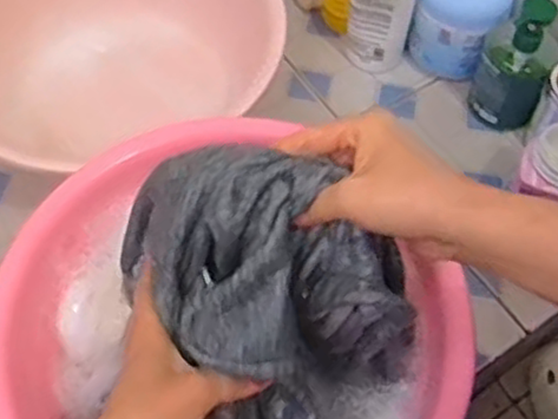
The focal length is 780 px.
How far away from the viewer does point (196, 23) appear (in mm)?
867

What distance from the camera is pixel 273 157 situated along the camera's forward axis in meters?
0.493

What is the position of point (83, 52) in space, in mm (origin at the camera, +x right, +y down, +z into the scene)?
(-215, -174, 858)

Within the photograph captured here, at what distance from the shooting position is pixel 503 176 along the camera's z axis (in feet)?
2.820

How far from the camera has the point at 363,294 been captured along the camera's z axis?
0.471 meters

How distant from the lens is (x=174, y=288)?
1.725 ft

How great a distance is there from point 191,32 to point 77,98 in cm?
14.6

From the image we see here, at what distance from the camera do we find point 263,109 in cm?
89.6

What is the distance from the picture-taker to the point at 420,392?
617 mm

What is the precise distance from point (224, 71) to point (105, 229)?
0.926 feet

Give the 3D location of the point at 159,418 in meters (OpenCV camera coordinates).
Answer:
(-0.070, 0.121, 0.476)

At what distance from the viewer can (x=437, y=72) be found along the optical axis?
89.5 cm

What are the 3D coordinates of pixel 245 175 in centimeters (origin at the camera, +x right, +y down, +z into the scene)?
(-2.0, -2.1, 47.5)

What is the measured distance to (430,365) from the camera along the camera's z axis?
62.0 centimetres

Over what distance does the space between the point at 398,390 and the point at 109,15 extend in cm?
50.3
